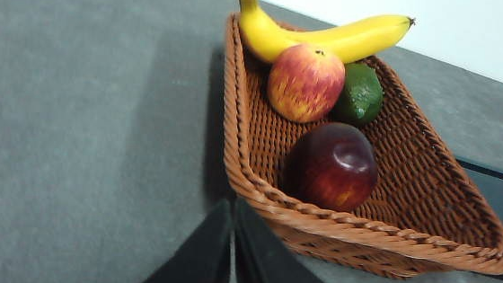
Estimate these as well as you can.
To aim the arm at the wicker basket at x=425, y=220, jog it 15 cm to the right and 12 cm down.
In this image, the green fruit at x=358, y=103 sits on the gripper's right.
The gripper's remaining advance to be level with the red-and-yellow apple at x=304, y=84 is 24 cm.
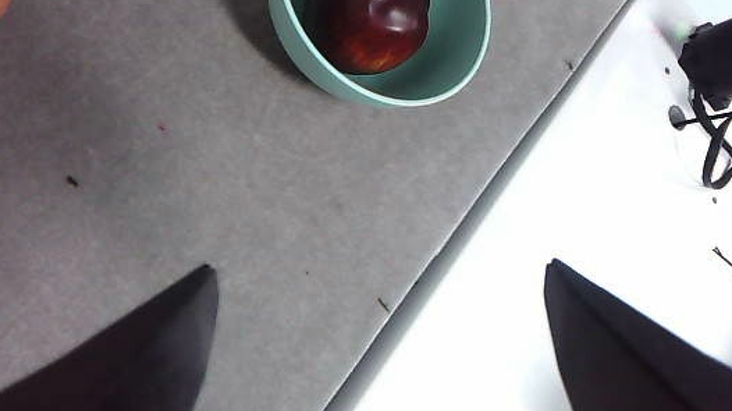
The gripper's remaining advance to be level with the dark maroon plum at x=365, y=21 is 19 cm.
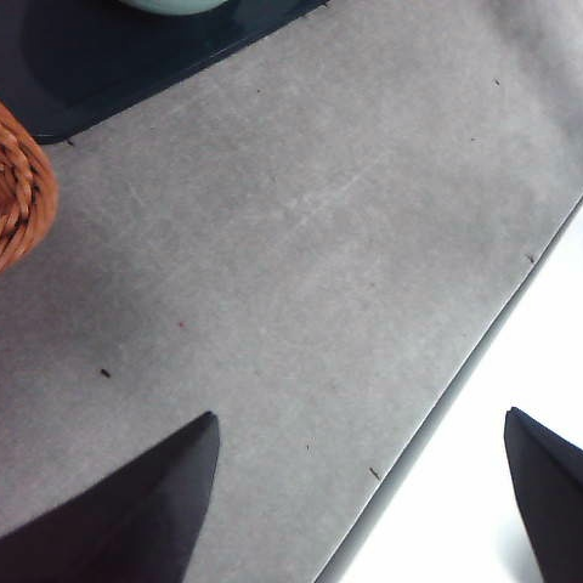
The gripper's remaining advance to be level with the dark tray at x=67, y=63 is 22 cm.
